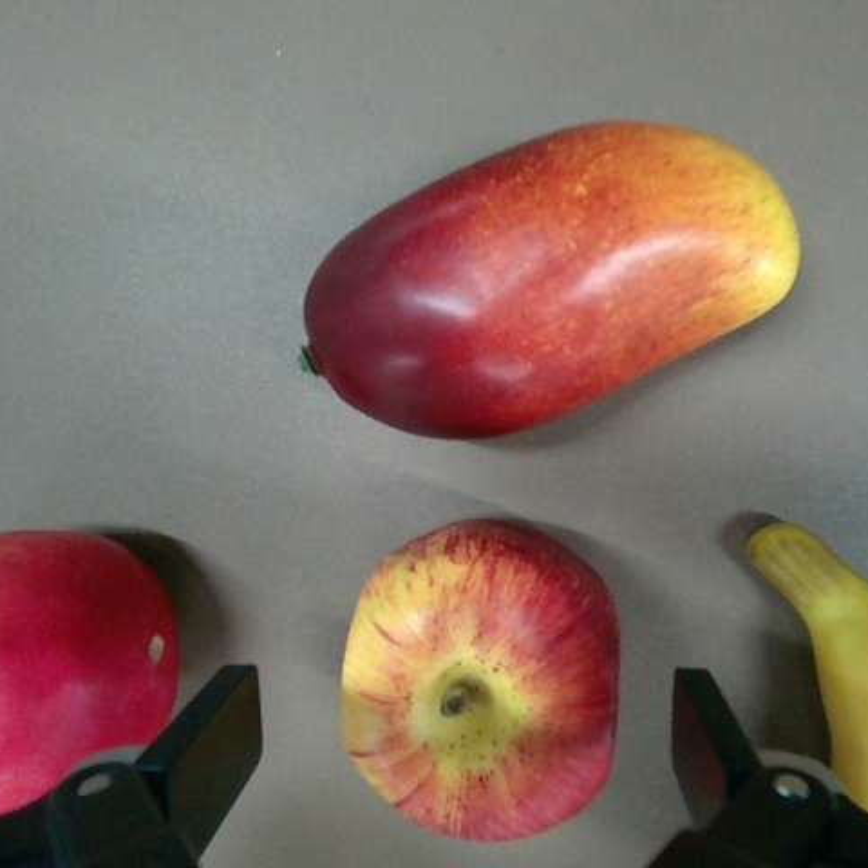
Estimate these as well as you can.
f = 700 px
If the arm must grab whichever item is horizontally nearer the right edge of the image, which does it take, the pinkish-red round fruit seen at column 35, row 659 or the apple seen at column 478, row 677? The apple.
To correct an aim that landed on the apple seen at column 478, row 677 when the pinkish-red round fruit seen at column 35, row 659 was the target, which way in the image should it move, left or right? Left.
